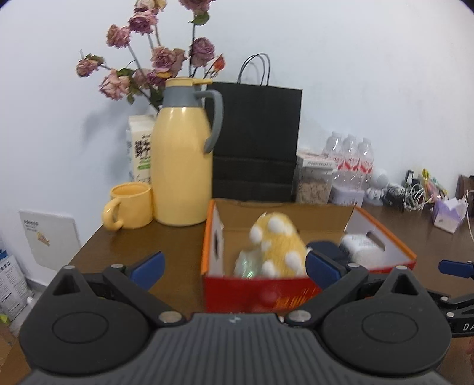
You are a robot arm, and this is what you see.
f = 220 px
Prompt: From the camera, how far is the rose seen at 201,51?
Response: 40.6 cm.

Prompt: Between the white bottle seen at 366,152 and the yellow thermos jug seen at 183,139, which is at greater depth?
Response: The white bottle.

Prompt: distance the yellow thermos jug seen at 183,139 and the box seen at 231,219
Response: 18.9 cm.

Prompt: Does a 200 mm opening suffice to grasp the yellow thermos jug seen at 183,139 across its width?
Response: Yes.

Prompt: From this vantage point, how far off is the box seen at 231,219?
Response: 45.8 cm.

